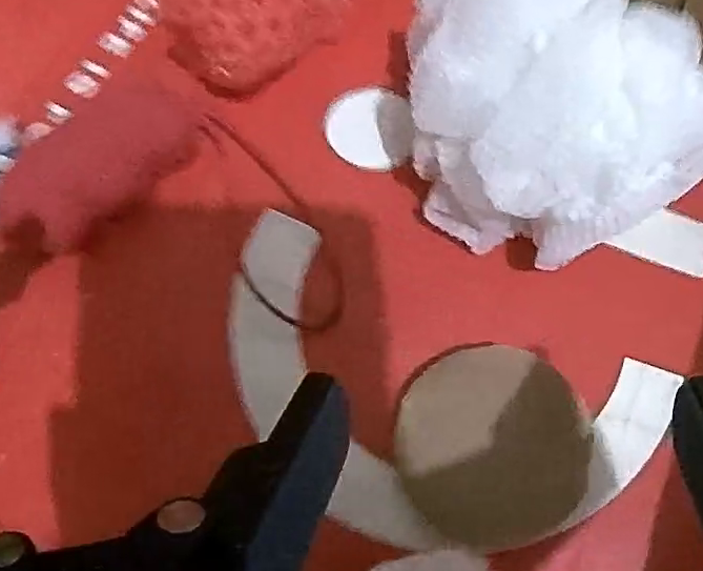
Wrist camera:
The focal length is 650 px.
- How far is the tan round puff at pixel (490,446) from me, looking through this camera?
- 170 millimeters
- I want to know how far the red plush pouch at pixel (85,170) is from the camera.
- 186 millimeters
- how far away is the point at (699,371) from the camera in this shot
- 177 millimeters
- Please report the distance between the lens and the point at (376,477).
- 175 millimeters
- What's the camera's distance to the point at (125,12)?
- 252 millimeters
- Let me check the distance from the tan round puff at pixel (490,446) to the red plush pouch at pixel (85,170).
- 143 millimeters
